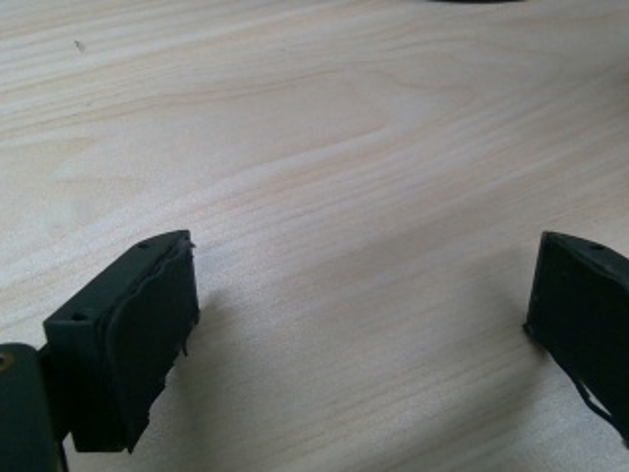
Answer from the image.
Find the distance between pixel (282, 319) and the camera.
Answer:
10.4 cm
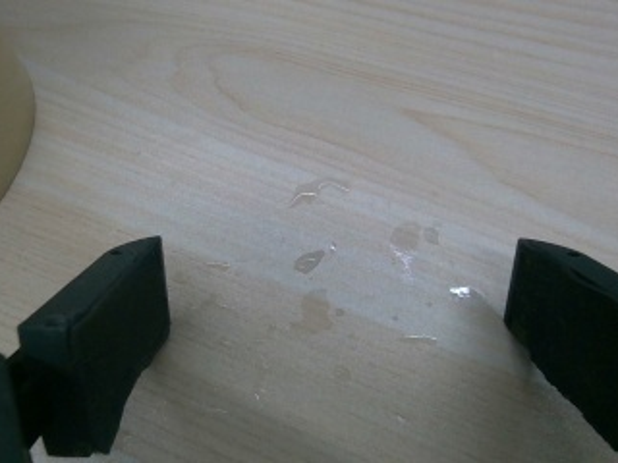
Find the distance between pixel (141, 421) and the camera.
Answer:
9.1 cm
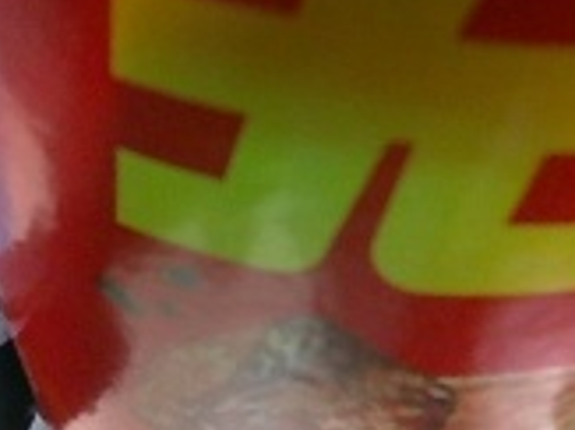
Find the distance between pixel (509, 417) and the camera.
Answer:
5.8 cm
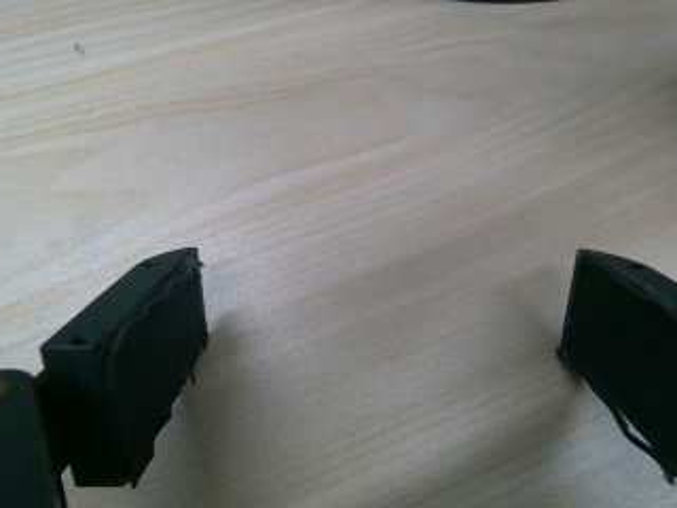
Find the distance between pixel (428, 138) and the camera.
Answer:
13.2 cm
